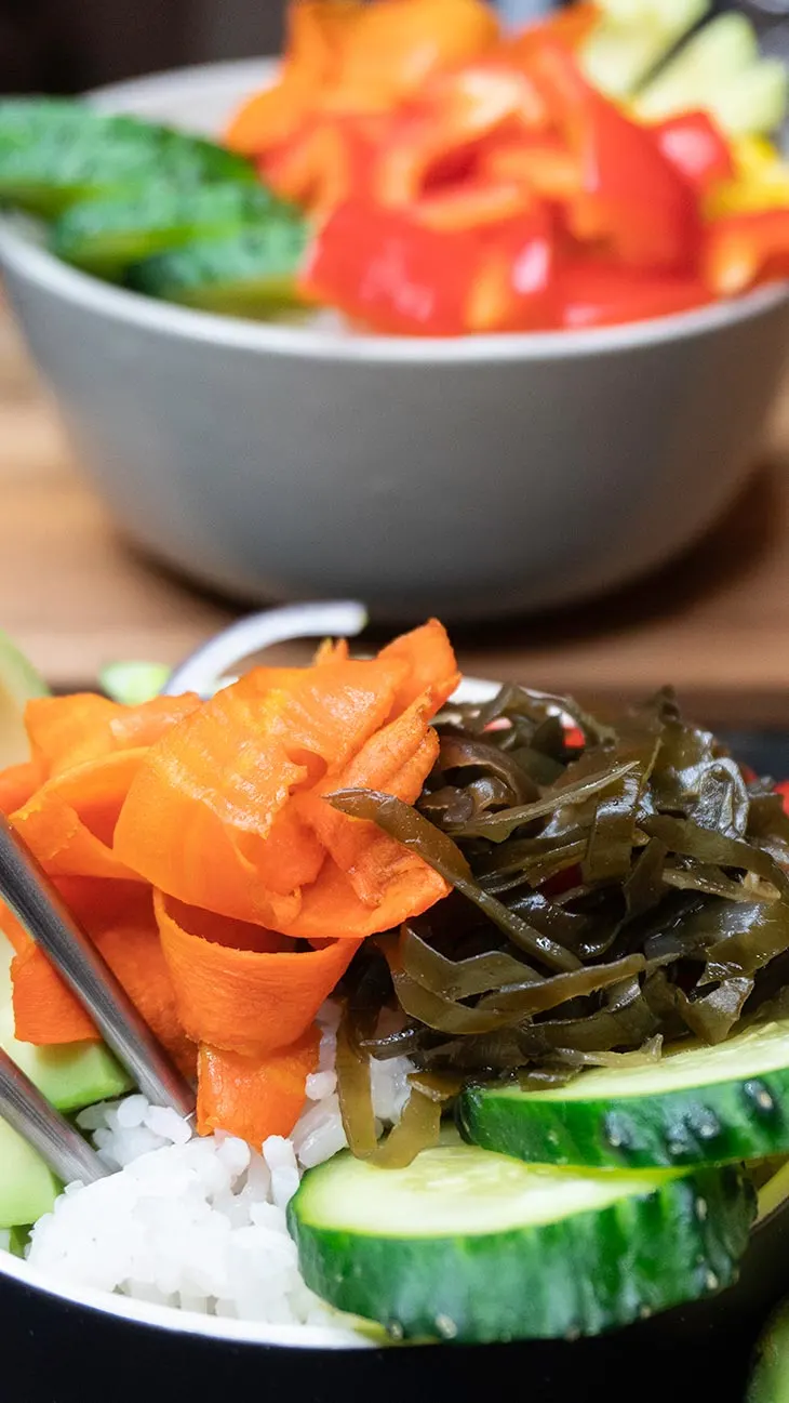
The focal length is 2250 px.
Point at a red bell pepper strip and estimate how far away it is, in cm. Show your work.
Location: (432, 273)
Opposite edges: (308, 264), (549, 281)
Apparent span = √((549 - 308)² + (281 - 264)²) = 242 px
Actual span ≈ 4.6 cm
Distance from the camera = focal length · actual span / apparent span = 2250 · 4.6 / 242 = 42.8 cm
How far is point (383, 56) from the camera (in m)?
0.508
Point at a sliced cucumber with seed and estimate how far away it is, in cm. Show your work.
Location: (516, 1243)
Opposite edges: (297, 1243), (747, 1239)
Apparent span = √((747 - 297)² + (1243 - 1239)²) = 450 px
Actual span ≈ 4.6 cm
Distance from the camera = focal length · actual span / apparent span = 2250 · 4.6 / 450 = 23.0 cm
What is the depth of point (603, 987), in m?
0.257
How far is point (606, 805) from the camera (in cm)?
26.4
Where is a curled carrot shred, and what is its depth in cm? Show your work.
Location: (267, 788)
Opposite edges: (169, 894), (452, 650)
Apparent span = √((452 - 169)² + (894 - 650)²) = 374 px
Actual span ≈ 4.3 cm
Distance from the camera = focal length · actual span / apparent span = 2250 · 4.3 / 374 = 25.9 cm
